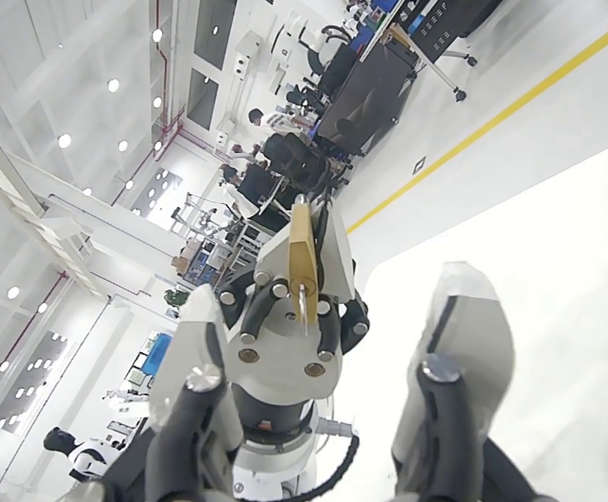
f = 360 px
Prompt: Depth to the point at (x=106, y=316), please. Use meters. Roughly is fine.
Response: 5.74

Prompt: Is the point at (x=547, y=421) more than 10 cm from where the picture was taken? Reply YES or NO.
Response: YES

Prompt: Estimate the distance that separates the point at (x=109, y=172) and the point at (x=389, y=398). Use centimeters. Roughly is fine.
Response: 657

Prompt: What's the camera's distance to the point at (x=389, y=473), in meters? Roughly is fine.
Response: 0.39

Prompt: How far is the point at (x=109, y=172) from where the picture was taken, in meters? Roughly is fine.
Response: 5.94

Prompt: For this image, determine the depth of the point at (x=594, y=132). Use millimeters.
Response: 1323

